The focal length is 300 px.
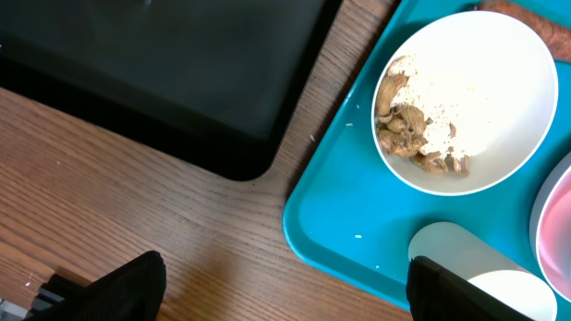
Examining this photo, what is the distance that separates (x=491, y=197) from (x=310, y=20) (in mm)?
214

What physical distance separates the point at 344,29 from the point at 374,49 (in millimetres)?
29

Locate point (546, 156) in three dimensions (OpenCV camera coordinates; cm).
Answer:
(22.0, -0.3, 24.9)

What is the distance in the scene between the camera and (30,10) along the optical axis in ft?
0.749

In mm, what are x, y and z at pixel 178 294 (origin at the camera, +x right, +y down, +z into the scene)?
(-107, 135, 300)

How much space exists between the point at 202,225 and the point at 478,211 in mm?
249

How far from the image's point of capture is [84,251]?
28.8cm

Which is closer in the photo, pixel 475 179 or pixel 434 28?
pixel 434 28

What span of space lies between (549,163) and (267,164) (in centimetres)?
23.8

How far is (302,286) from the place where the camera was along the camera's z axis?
0.294 meters

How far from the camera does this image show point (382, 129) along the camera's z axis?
220 millimetres

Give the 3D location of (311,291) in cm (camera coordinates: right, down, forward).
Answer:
(2.6, 13.0, 29.6)

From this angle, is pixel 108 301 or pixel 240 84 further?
pixel 240 84

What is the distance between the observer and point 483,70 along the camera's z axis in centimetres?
21.1

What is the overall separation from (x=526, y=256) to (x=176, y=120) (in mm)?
339

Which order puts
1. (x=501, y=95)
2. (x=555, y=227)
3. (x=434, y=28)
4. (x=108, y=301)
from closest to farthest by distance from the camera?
(x=108, y=301)
(x=434, y=28)
(x=501, y=95)
(x=555, y=227)

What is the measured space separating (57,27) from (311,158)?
223mm

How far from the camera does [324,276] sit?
0.291 meters

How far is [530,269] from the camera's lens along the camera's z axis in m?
0.279

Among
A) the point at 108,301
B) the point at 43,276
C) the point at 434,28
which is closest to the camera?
the point at 108,301

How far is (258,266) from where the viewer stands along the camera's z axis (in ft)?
0.949

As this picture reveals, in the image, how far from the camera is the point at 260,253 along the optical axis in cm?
28.5

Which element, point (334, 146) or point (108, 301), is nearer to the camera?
point (108, 301)
